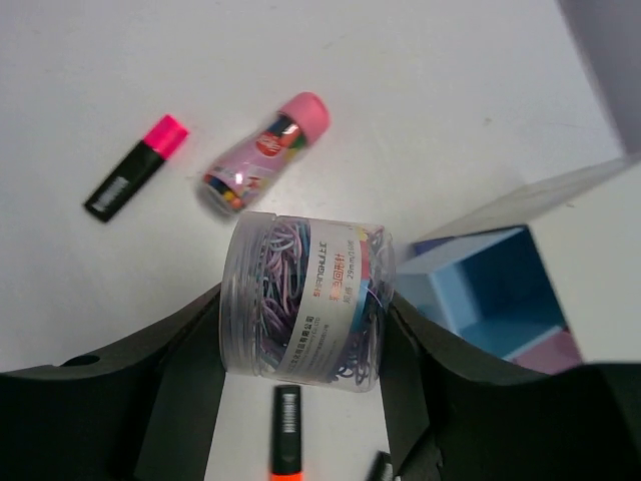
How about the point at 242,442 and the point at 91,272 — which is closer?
the point at 91,272

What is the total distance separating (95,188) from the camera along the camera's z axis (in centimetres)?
32.9

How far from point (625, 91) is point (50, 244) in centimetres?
65.8

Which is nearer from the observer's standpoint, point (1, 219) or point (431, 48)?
point (1, 219)

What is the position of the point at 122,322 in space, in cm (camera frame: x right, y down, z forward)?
(-16.6, 6.3, 32.7)

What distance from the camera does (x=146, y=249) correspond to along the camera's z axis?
336mm

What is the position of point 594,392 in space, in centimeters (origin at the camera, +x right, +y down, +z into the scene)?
(2.5, 1.3, 3.5)

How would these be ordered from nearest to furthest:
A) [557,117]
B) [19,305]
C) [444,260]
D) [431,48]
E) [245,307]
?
[245,307]
[444,260]
[19,305]
[431,48]
[557,117]

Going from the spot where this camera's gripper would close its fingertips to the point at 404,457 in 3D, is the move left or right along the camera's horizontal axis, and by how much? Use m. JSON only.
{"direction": "right", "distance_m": 0.027}

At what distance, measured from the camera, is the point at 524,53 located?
461 mm

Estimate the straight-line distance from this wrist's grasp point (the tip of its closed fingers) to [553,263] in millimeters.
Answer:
187

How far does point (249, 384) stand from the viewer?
350 millimetres

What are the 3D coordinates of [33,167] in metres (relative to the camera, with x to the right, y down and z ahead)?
(-0.235, -0.064, 0.318)

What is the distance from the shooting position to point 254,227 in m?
0.130

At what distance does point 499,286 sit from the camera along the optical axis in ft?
1.133

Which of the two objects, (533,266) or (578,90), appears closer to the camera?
(533,266)

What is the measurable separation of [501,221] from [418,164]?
0.469 ft

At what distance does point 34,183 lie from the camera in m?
0.317

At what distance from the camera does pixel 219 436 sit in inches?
13.40

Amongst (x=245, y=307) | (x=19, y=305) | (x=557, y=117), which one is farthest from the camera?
(x=557, y=117)

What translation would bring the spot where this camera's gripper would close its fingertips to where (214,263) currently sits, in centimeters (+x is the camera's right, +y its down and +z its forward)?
(-8.8, -0.2, 20.1)

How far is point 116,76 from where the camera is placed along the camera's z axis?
34.0 cm

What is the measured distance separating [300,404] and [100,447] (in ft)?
1.018

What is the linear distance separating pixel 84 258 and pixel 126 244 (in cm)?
3.4

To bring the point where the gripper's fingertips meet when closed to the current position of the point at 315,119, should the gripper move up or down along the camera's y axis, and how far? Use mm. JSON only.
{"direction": "up", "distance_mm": 128}

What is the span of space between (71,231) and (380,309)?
0.303 metres

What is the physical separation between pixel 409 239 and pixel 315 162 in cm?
12.3
